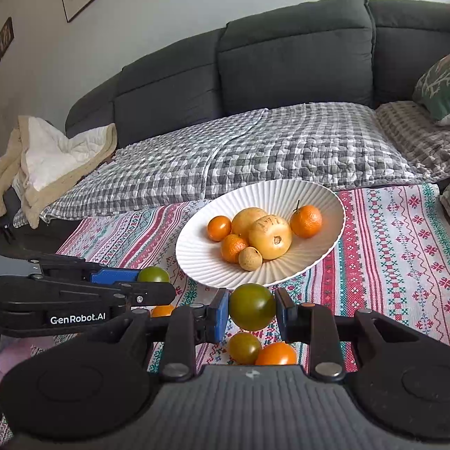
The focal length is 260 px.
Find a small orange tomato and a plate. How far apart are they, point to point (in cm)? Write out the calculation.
Small orange tomato: at (219, 225), depth ~ 33.7 cm
Plate: at (198, 255), depth ~ 32.0 cm
Gap in the image plane ~ 4.5 cm
Depth gap = 33.7 - 32.0 = 1.7 cm
Straight-line distance = sqrt(gap in the image plane**2 + depth gap**2) = sqrt(4.5**2 + 1.7**2) = 4.8 cm
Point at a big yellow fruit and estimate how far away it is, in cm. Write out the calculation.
Pixel: (270, 235)
Edge pixels: (256, 220), (286, 251)
Span in pixels = sqrt((286 - 256)**2 + (251 - 220)**2) = 43 px
True span ~ 4.9 cm
Depth = focal length * true span / span in pixels = 260 * 4.9 / 43 = 29.6 cm
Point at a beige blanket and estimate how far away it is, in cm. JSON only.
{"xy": [49, 163], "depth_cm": 97.1}
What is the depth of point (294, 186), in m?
0.38
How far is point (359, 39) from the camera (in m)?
0.61
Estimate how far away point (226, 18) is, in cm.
88.0
